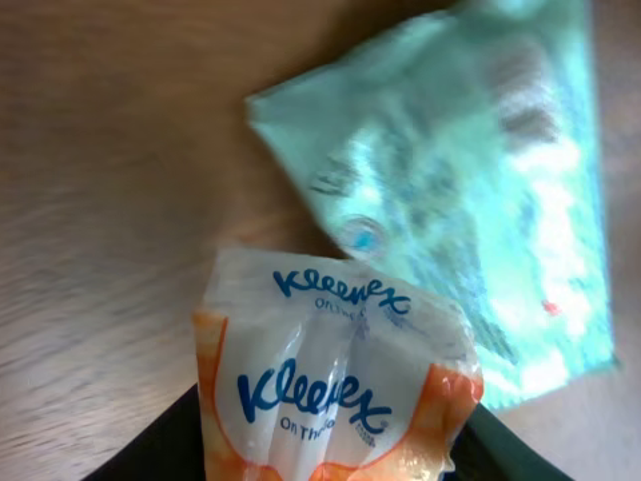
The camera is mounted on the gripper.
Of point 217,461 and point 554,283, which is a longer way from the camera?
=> point 554,283
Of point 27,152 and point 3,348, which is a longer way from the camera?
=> point 3,348
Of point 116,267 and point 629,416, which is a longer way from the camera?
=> point 629,416
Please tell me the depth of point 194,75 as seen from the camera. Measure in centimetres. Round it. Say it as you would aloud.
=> twelve centimetres
